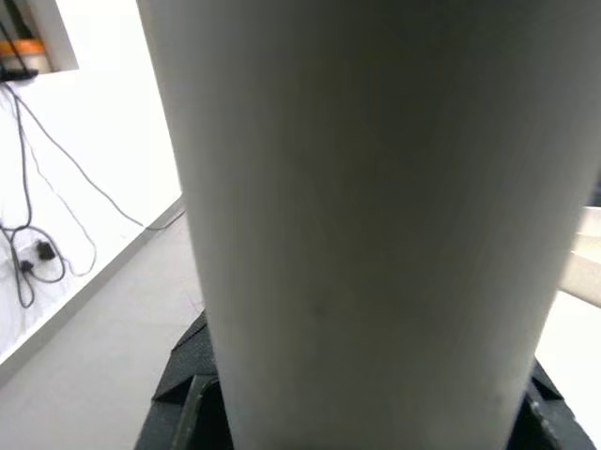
- The leg at <376, 215> — depth?
a. 1 cm
b. 3 cm
c. 4 cm
d. 2 cm
- c
- Can you measure the surface at <440, 355> to the leg at <376, 215>?
a. 2 cm
b. 10 cm
c. 21 cm
d. 5 cm
- a
- What is the Euclidean distance between the surface at <457, 353> and the surface at <357, 171>?
a. 3 cm
b. 1 cm
- a
